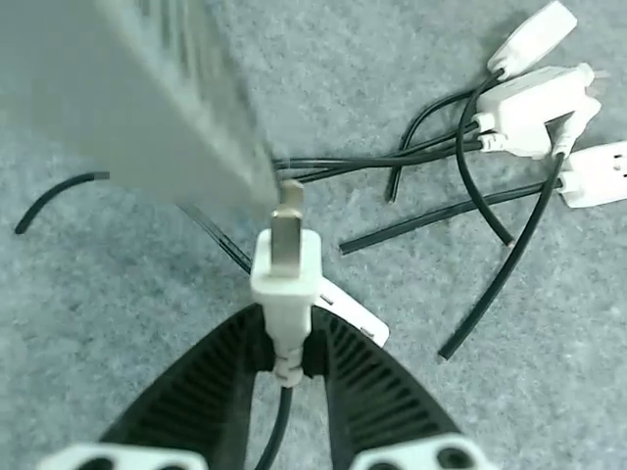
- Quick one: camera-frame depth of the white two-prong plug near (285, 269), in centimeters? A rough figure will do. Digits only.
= 9
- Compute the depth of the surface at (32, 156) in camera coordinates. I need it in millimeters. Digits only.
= 194
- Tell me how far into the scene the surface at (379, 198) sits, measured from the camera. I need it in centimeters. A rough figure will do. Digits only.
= 22
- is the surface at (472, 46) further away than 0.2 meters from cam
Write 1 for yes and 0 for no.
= 1
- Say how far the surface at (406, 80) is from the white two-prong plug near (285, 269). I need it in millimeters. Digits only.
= 196
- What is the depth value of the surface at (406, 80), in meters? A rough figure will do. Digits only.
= 0.25
